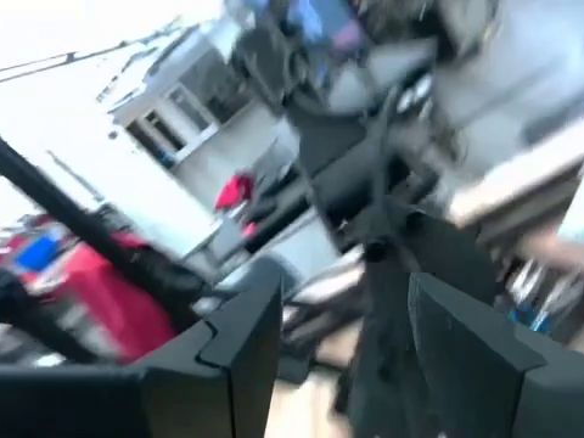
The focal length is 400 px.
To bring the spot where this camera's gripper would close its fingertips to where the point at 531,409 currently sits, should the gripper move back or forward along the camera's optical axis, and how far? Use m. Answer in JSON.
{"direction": "back", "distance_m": 0.054}

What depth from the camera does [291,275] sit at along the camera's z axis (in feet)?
4.88

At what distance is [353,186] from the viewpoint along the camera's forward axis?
0.27 meters

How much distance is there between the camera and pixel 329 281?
2.484 ft

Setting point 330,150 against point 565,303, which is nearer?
point 330,150

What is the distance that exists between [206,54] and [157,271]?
16.357 ft

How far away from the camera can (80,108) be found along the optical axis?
12.985 ft

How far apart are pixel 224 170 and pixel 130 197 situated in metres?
1.49

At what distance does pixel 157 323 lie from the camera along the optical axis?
4.063 feet

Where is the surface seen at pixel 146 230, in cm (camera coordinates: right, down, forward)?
(-151.7, 12.1, 418.2)

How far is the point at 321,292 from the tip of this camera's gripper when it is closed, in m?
0.65

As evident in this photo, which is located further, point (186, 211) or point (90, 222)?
point (186, 211)

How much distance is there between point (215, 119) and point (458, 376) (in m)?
5.41

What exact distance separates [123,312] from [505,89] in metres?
2.64

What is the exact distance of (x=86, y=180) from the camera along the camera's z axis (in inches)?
156.39

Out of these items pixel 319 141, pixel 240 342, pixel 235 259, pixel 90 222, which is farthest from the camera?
pixel 235 259

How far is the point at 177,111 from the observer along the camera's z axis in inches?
197.23

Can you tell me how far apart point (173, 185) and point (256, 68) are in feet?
13.76

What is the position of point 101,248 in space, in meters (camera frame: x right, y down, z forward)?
(-0.274, 0.043, 0.578)

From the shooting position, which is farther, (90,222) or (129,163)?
(129,163)

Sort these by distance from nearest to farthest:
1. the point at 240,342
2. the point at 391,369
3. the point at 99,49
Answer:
the point at 240,342 → the point at 391,369 → the point at 99,49

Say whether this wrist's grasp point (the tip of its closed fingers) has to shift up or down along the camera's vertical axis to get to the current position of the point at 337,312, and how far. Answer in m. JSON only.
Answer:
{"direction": "down", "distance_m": 0.130}

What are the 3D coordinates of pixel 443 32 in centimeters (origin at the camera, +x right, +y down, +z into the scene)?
(140.2, -172.8, 356.7)

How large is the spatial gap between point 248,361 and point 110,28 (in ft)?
16.54

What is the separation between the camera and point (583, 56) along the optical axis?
7.334 ft

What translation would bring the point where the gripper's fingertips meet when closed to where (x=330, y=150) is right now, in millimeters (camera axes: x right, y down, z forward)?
(13, -69, 177)

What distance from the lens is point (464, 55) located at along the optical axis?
3487 mm
